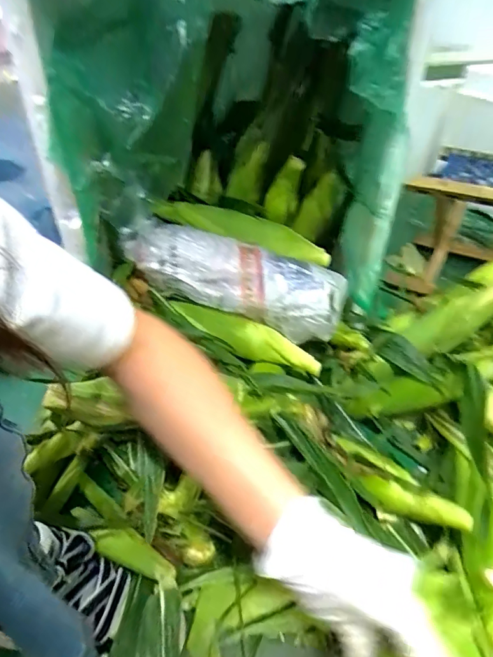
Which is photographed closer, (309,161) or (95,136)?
(95,136)

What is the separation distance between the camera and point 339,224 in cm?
69.3

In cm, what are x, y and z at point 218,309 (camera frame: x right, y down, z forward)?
(-4.2, -2.9, 62.3)

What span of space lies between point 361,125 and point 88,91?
342 millimetres

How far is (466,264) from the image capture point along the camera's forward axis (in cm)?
101.0

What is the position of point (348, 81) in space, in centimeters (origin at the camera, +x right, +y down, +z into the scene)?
(11.7, -28.4, 48.6)

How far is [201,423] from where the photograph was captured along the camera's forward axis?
33.4 cm

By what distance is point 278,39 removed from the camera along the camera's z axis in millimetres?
576

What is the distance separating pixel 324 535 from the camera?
1.026 ft

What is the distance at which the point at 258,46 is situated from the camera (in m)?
0.610

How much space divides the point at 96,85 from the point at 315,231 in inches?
16.18

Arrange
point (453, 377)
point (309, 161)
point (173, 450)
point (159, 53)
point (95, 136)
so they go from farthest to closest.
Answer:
point (309, 161)
point (453, 377)
point (95, 136)
point (159, 53)
point (173, 450)

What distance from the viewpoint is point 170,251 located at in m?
0.613

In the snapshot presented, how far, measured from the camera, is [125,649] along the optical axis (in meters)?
0.387

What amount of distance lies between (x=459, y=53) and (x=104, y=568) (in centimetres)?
160.9

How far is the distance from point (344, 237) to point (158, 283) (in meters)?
0.311

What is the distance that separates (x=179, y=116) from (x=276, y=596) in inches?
21.49

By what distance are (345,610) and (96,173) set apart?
51.7cm

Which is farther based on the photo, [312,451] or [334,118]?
[334,118]

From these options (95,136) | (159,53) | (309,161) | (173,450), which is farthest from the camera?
(309,161)

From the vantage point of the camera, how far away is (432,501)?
502mm

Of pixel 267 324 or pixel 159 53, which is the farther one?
pixel 267 324

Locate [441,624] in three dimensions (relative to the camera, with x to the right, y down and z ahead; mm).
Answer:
(129, 196, 280)
